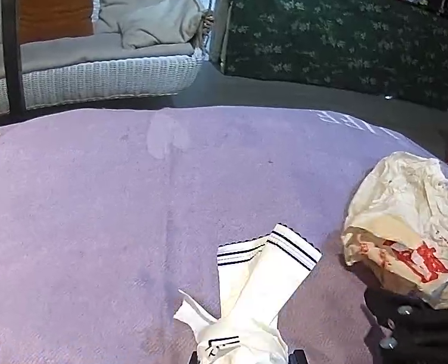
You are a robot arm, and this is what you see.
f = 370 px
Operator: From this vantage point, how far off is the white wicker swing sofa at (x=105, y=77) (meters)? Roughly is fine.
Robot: Roughly 1.17m.
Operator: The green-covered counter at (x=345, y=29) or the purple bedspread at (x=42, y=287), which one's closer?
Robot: I'd say the purple bedspread.
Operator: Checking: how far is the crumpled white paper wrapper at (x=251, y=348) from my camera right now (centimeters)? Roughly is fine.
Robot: Roughly 10cm from the viewpoint.
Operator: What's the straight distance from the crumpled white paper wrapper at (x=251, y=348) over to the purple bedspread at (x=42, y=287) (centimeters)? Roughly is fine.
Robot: 15cm or so.
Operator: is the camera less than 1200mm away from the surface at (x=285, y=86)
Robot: no
